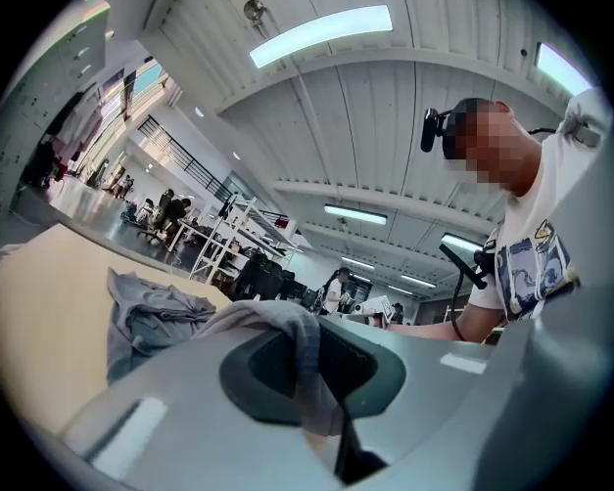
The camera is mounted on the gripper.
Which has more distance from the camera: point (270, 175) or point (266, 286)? point (270, 175)
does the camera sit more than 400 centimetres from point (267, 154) no
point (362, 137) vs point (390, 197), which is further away point (390, 197)
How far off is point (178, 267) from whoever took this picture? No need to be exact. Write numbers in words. two hundred fifteen centimetres
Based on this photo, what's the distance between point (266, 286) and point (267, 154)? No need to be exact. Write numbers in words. two hundred forty-three centimetres
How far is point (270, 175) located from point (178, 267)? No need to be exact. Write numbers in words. two hundred sixty-six centimetres
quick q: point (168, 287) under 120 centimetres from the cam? yes
